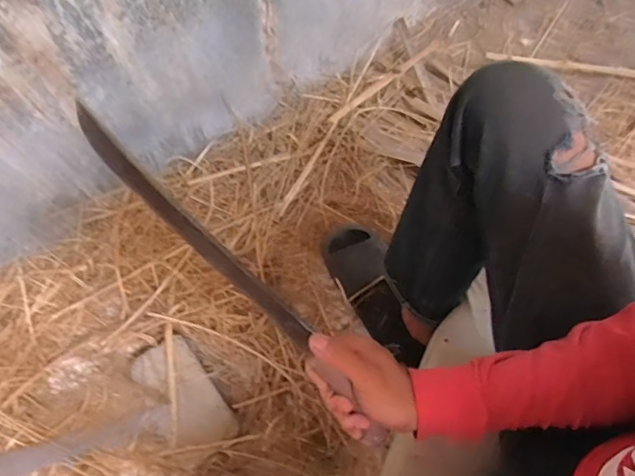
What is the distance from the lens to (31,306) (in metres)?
0.880

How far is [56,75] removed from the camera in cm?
68.3

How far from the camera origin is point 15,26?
0.600 m

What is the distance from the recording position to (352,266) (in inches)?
33.42

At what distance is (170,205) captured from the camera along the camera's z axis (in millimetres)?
405

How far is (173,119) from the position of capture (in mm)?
880

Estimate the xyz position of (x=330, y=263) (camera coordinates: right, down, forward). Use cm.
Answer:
(2.4, 4.8, 88.7)

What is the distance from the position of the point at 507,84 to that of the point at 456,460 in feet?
1.353

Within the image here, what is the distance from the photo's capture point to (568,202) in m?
0.467

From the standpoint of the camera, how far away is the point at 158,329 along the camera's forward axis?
0.871 meters

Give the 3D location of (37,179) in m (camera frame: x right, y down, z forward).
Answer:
(-0.468, -0.098, 0.782)

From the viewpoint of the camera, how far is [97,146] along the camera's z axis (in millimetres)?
401

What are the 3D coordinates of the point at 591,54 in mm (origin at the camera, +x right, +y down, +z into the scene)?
(676, -453, 1149)

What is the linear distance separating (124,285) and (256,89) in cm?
47.6

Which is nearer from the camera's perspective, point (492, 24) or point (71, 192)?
point (71, 192)

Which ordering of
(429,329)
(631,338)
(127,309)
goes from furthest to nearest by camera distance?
(127,309) → (429,329) → (631,338)

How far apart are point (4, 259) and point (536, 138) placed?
2.950 feet

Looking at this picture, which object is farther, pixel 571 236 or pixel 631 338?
pixel 571 236

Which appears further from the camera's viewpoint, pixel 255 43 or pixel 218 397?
pixel 255 43

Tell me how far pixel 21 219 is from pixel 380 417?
0.739 meters

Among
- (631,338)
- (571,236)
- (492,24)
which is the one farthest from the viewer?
(492,24)

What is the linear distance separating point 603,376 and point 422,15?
1.035 m

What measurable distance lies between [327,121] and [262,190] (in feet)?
0.652
